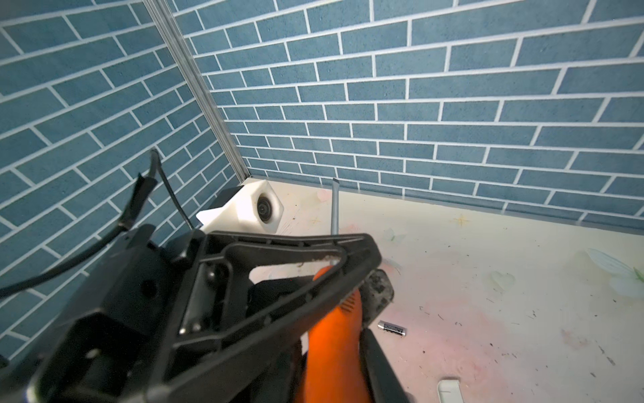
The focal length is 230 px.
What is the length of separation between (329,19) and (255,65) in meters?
0.216

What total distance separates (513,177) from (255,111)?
0.632 metres

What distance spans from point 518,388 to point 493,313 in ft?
0.300

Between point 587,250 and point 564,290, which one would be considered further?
point 587,250

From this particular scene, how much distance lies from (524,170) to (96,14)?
89.0cm

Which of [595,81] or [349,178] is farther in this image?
[349,178]

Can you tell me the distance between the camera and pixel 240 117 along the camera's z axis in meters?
0.669

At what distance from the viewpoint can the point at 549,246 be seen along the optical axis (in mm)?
412

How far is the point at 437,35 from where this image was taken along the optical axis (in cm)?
36.1

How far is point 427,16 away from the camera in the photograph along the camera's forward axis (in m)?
0.352

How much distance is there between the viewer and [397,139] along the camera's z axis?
504 mm

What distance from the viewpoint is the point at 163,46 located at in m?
0.564

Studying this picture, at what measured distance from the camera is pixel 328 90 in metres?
0.502

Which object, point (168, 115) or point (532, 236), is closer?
point (532, 236)

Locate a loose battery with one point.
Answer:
(391,328)

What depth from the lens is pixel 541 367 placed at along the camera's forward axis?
30.2cm

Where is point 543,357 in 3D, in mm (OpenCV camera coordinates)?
(294, 186, 308)

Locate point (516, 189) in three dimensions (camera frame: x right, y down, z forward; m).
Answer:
(0.386, -0.042, 0.463)
